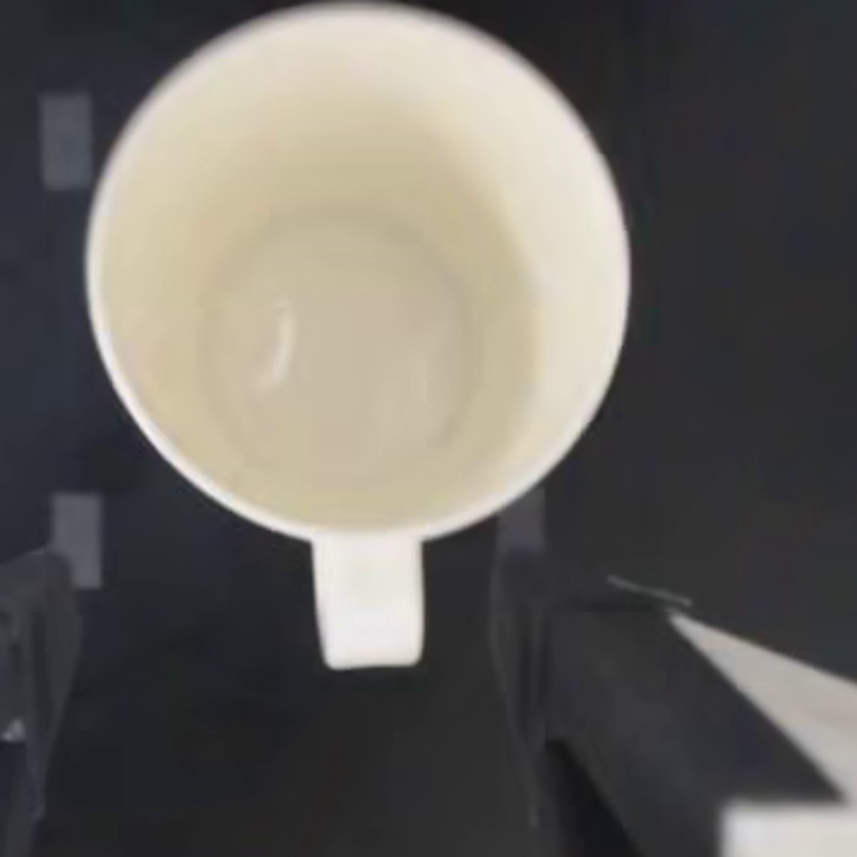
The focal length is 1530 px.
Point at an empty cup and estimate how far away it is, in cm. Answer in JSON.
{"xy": [361, 267], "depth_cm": 30.7}
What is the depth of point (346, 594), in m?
0.235
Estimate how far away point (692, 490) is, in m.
0.310
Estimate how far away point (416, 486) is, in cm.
27.7
